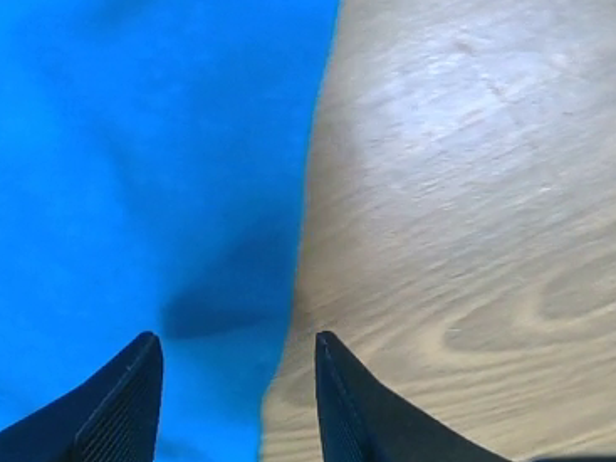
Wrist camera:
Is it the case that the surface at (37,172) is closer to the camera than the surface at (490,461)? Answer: No
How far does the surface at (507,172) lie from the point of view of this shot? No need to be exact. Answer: 0.15 meters.
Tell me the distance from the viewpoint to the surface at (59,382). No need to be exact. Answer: The surface at (59,382) sits about 0.16 meters away.
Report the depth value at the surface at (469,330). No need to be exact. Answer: The surface at (469,330) sits about 0.16 meters away.
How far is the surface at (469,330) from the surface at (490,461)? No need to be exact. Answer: I get 0.08 meters.
